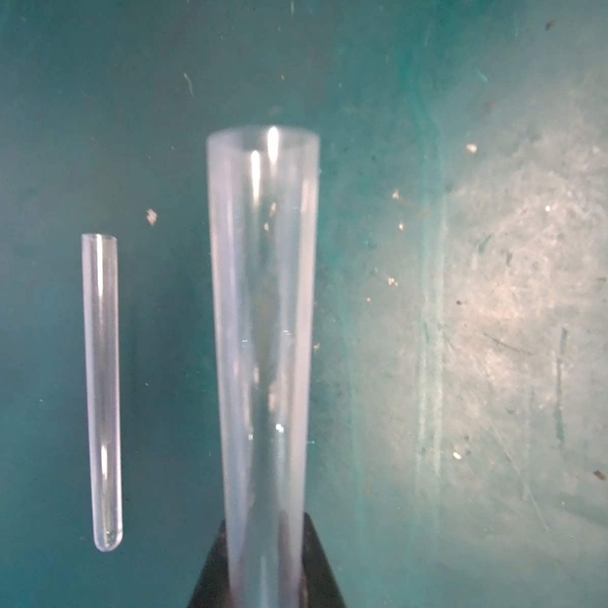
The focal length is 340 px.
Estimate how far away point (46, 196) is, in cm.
17.5
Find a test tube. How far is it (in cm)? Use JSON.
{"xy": [101, 307], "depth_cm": 17.2}
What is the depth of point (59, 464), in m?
0.187
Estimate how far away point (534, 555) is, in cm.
14.0
